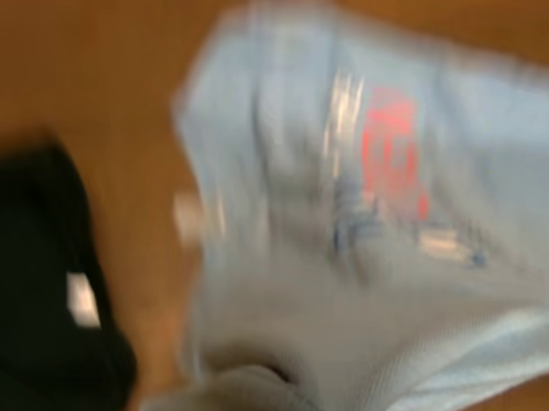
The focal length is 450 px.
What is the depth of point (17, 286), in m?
0.315
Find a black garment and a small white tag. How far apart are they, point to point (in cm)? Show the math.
Black garment: at (7, 382), depth ≈ 29.9 cm
Small white tag: at (80, 294), depth ≈ 32.5 cm
Gap across the image ≈ 6.7 cm
Depth gap = 32.5 - 29.9 = 2.6 cm
Distance = √(gap across the image² + depth gap²) = √(6.7² + 2.6²) = 7.2 cm
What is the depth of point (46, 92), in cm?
45.6
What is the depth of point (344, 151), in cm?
46.5
